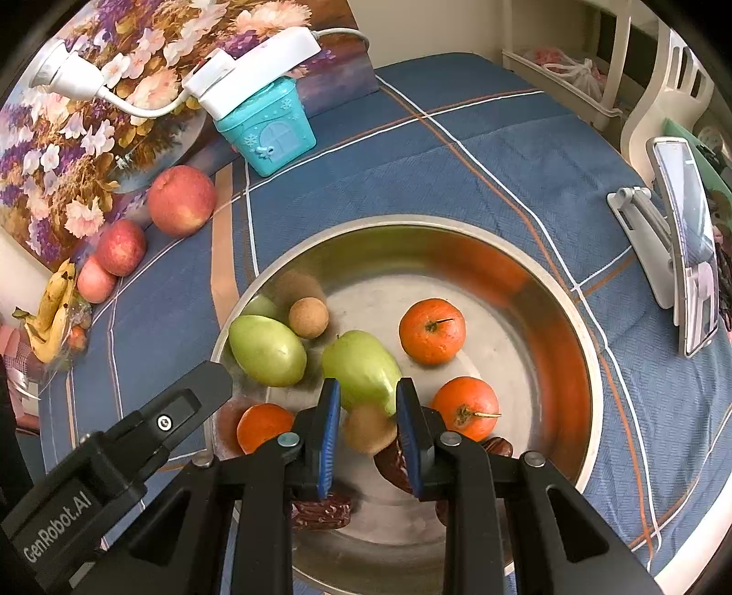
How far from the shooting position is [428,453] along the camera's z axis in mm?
71

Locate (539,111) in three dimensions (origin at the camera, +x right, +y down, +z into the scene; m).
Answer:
(0.193, -0.224, 0.204)

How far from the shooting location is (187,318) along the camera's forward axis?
0.21m

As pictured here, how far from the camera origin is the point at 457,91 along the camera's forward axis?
0.778 ft

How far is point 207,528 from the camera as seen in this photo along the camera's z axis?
0.04m

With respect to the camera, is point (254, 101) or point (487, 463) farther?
point (254, 101)

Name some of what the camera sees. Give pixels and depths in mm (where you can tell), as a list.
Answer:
- steel bowl (540, 275): 129 mm
- brown kiwi (368, 430): 128 mm
- stand (653, 267)
- teal house-shaped tin (270, 131): 207 mm

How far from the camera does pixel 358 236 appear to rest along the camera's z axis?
16.7cm

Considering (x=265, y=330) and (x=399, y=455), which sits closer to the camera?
(x=399, y=455)

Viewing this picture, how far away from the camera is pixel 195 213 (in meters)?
0.23

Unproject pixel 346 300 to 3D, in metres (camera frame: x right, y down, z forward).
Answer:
(-0.012, -0.009, 0.184)

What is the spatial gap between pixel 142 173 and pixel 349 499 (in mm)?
404

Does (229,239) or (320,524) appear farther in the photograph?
(229,239)

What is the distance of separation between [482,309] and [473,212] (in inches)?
2.89

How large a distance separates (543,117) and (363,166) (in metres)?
0.21

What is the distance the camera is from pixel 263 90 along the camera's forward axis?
6.96 inches

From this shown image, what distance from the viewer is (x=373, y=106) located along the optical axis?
25.3 centimetres

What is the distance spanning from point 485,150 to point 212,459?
272 millimetres
